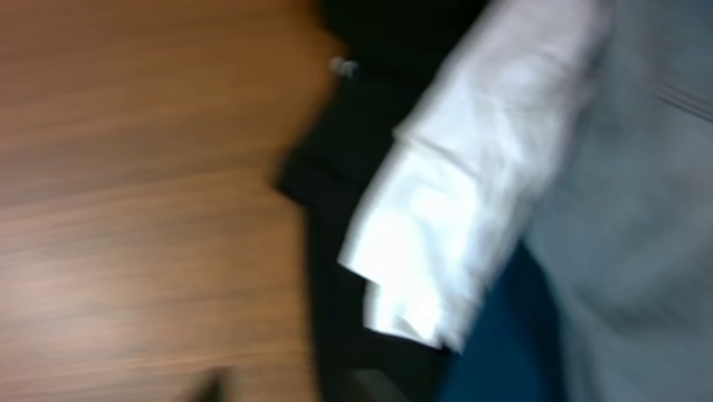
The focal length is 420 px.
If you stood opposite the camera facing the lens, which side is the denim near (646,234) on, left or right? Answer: Left.
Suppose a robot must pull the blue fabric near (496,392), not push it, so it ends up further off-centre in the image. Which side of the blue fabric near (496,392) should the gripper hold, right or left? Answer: Right.
